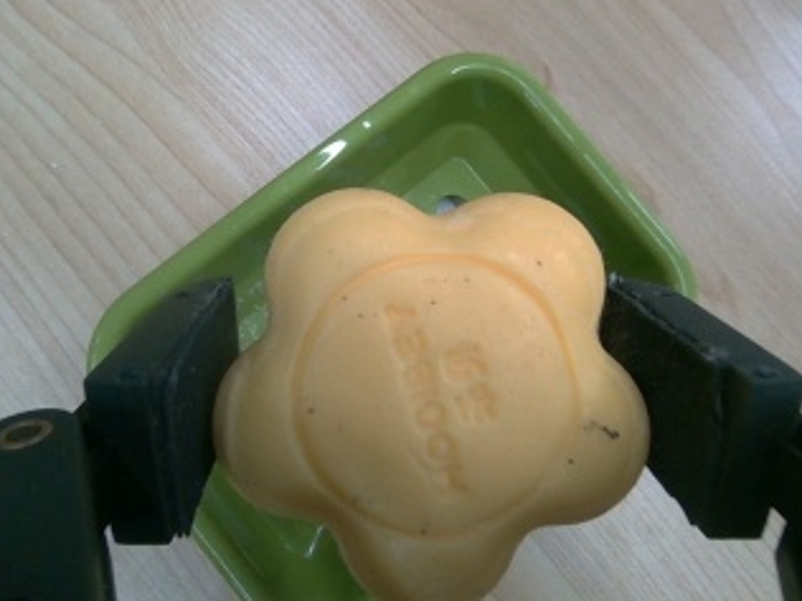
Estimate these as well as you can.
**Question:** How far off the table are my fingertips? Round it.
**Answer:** 5 centimeters

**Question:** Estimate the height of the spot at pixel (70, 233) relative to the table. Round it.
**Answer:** 0 centimeters

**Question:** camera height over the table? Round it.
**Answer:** 16 centimeters

